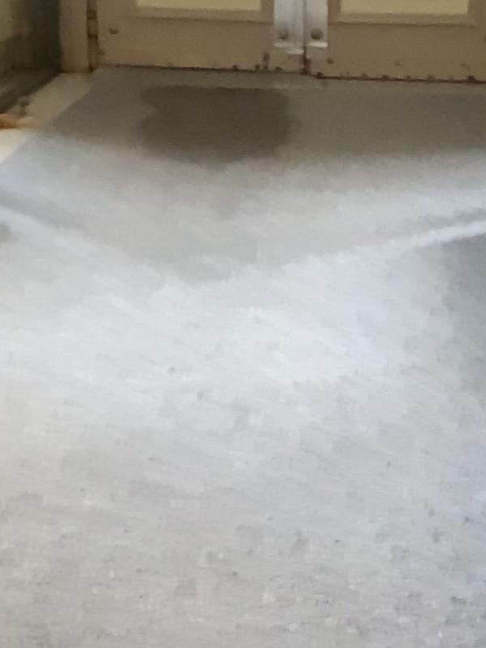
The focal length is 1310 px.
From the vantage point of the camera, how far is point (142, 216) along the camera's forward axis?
467cm

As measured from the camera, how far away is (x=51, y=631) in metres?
2.44

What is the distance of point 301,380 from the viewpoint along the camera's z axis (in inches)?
135

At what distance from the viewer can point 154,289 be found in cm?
403

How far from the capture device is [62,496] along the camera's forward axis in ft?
9.49

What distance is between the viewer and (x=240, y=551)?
2.68m

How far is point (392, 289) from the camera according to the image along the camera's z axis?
4.01 meters

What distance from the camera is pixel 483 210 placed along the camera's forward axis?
15.5 ft

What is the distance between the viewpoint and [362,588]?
2.55 m
